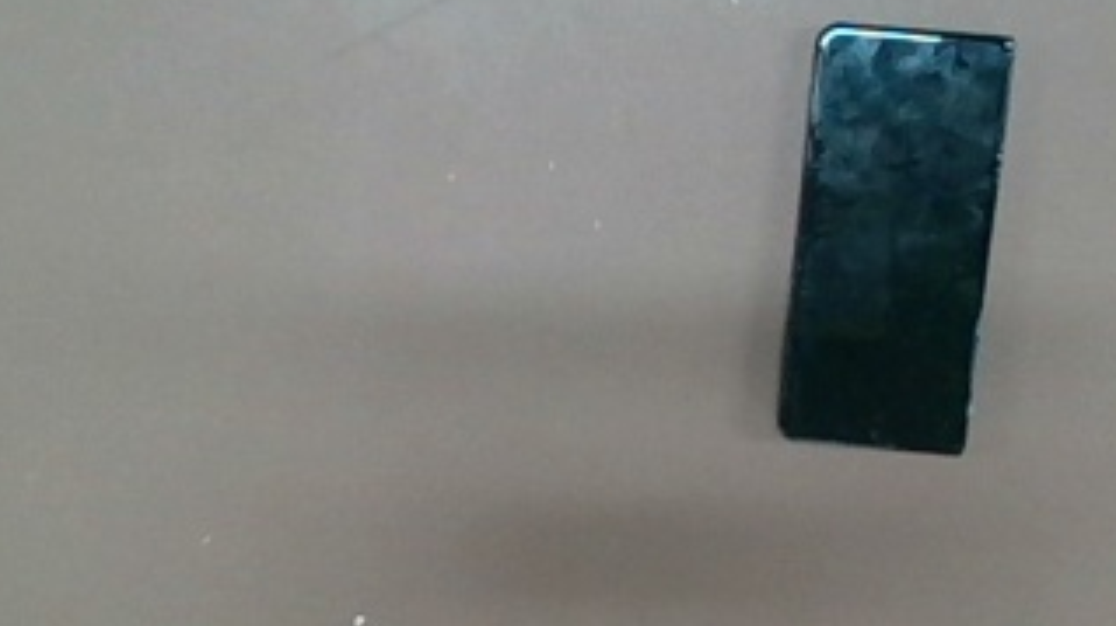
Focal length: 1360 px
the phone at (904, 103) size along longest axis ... 15.5 centimeters
